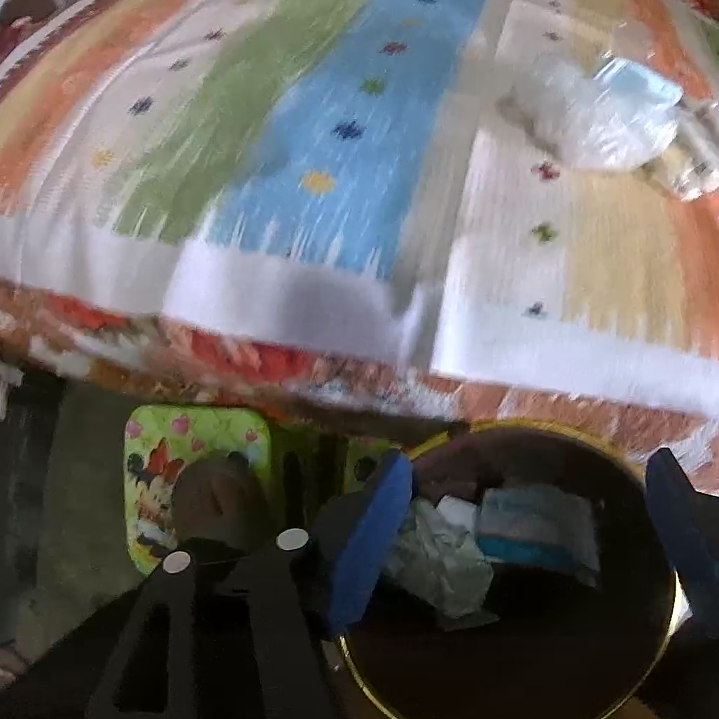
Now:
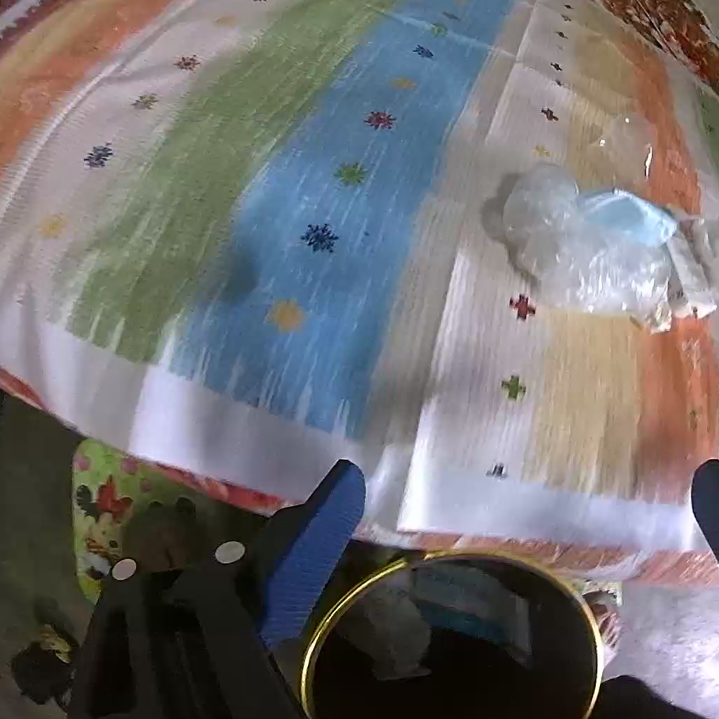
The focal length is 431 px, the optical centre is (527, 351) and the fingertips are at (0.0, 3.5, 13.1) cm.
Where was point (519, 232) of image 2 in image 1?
[531, 103]
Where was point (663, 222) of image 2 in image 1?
[668, 87]
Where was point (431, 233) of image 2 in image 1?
[452, 119]
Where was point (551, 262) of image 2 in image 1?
[563, 119]
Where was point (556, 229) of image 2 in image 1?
[563, 91]
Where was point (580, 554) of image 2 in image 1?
[641, 421]
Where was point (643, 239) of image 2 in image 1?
[650, 98]
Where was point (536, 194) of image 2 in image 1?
[542, 72]
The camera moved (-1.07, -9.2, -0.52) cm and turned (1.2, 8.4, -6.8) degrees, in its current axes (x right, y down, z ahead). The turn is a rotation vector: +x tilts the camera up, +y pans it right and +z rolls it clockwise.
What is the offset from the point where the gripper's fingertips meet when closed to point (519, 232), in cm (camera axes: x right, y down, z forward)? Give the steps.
In image 1: (531, 103)
Lens distortion: too large to triangulate
Depth by eye ≈ 27.5 cm
Right of the camera ≈ -0.5 cm
Down from the camera ≈ -7.8 cm
Offset = (right, down, depth) - fingertips = (-0.5, -7.8, 27.5) - (0.0, 3.5, 13.1) = (-0.5, -11.3, 14.4) cm
Between the fingers? no
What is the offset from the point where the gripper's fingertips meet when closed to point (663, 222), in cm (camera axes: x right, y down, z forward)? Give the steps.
In image 1: (668, 87)
Lens distortion: too large to triangulate
Depth by eye ≈ 30.0 cm
Right of the camera ≈ 10.1 cm
Down from the camera ≈ -9.6 cm
Offset = (right, down, depth) - fingertips = (10.1, -9.6, 30.0) - (0.0, 3.5, 13.1) = (10.1, -13.1, 16.9) cm
Between the fingers? no
